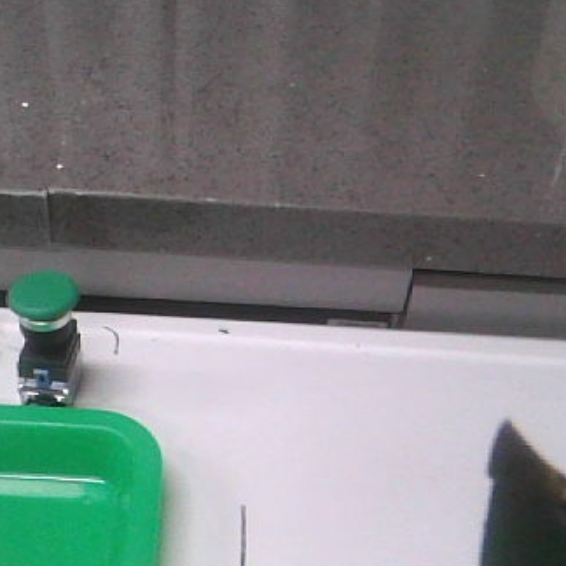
How wide is the green button from the gripper's point of view? -> 1.5 inches.
